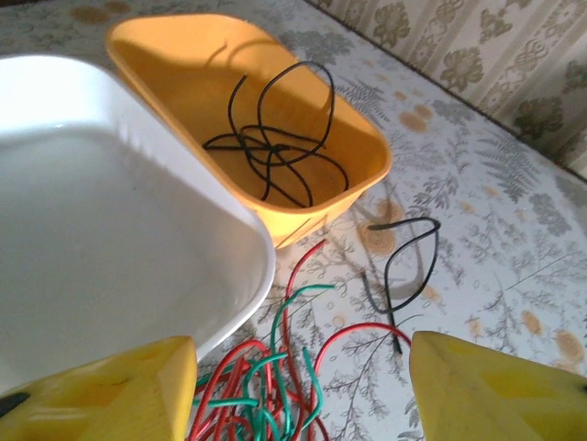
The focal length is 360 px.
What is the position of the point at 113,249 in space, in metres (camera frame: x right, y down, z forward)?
(-0.128, 0.020, 0.248)

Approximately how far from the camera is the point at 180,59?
36.2cm

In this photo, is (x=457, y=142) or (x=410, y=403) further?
(x=457, y=142)

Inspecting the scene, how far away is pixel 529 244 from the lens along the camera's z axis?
15.42 inches

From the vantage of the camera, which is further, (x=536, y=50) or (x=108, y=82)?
(x=536, y=50)

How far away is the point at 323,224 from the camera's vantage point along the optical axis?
0.306 metres

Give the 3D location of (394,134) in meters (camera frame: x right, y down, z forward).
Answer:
(0.121, -0.107, 0.441)

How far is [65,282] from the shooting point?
22.7cm

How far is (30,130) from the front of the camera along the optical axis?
0.279 m

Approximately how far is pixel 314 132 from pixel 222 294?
19.5 cm

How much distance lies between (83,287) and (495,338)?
0.322 meters

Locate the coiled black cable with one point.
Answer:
(275, 151)

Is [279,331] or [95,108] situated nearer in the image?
[279,331]

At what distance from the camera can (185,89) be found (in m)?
0.370

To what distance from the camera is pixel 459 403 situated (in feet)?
0.217

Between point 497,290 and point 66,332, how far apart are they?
0.352 meters

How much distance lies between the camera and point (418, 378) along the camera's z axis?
0.088 metres

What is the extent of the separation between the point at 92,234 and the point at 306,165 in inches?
7.75
